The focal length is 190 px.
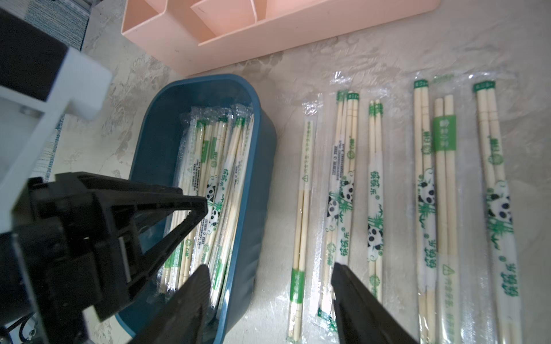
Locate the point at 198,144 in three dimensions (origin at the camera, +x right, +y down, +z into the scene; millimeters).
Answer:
(-96, -31, 255)

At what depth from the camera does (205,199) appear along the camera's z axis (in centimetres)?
17.2

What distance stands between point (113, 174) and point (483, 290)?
1.688ft

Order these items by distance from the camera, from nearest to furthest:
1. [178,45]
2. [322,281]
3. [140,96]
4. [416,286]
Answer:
[416,286] → [322,281] → [178,45] → [140,96]

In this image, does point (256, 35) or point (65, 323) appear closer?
point (65, 323)

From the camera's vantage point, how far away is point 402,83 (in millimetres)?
178

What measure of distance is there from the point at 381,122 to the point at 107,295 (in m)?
0.229

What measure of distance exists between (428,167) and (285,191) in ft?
0.419

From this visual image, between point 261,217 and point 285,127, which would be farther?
point 285,127

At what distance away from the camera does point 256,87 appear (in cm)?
25.2

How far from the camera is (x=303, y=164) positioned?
0.203 meters

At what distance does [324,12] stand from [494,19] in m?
0.137

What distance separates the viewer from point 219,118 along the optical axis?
0.251 m

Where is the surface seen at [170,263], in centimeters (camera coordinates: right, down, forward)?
(-12.3, 10.6, 23.7)

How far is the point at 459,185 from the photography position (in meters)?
0.150

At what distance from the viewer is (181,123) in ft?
0.871

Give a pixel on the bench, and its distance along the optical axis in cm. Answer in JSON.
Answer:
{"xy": [387, 59], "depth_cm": 18.8}

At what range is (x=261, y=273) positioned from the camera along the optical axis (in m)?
0.208
